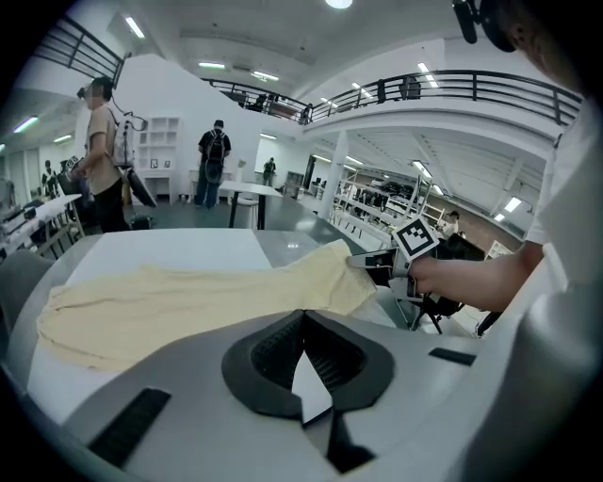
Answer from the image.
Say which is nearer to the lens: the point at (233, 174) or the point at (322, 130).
the point at (233, 174)
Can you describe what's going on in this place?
This is a bright, white indoor workspace with an upper level lined by dark railings. In the foreground, a hand-held gripper with a black-and-white square marker is at the edge of a pale yellow cloth on a table. Several people are standing or working in the background.
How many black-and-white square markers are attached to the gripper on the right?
Just one.
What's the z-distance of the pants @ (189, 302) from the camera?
26 centimetres
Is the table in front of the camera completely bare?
No, a piece of pale yellow fabric is lying on it.
